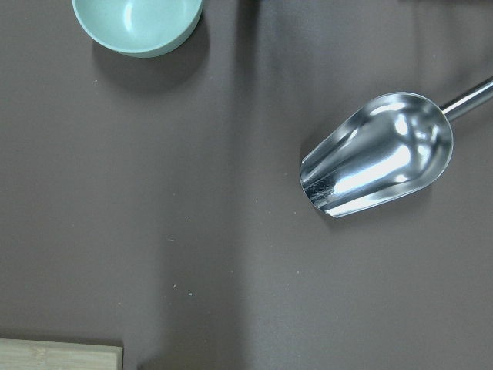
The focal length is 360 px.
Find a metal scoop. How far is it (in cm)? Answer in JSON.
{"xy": [377, 154], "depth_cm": 35.8}
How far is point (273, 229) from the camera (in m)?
0.39
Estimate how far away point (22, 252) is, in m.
0.40
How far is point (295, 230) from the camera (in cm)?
38.4
